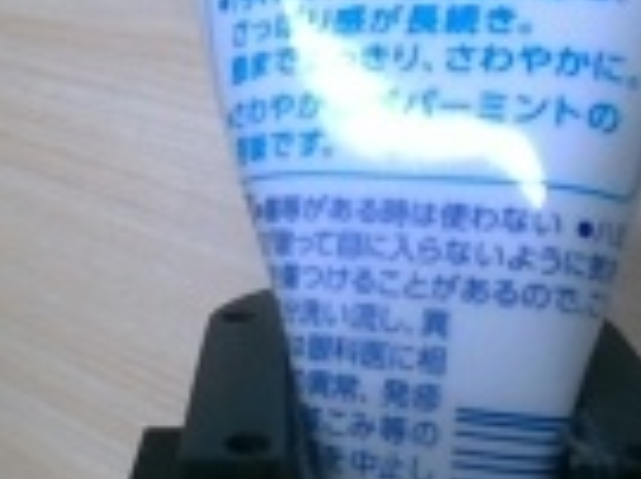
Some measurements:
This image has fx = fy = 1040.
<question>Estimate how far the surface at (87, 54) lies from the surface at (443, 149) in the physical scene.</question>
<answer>It's about 15.8 cm.</answer>
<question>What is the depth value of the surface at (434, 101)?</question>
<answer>I'd say 7.2 cm.</answer>
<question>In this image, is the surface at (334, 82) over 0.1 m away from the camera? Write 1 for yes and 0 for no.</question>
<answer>0</answer>
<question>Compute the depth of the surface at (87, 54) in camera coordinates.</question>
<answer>It's 21.6 cm away.</answer>
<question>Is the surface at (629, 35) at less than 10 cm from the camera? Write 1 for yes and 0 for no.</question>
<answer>1</answer>
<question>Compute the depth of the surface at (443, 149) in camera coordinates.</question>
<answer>Approximately 7.2 cm.</answer>
